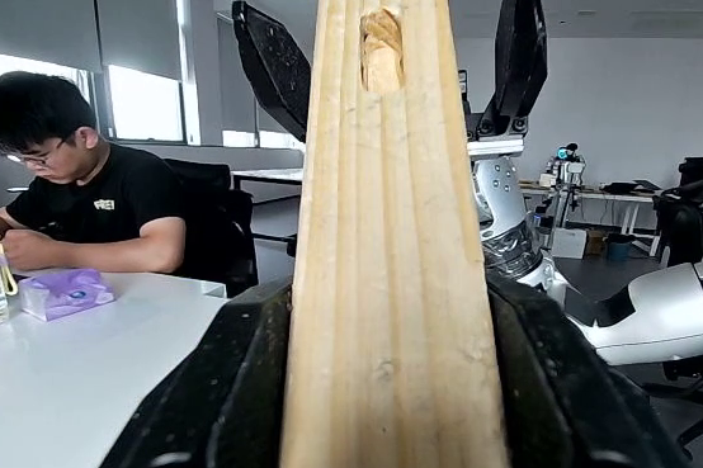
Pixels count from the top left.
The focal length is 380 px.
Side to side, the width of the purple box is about 8.6 cm.
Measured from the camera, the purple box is 71.3 cm away.
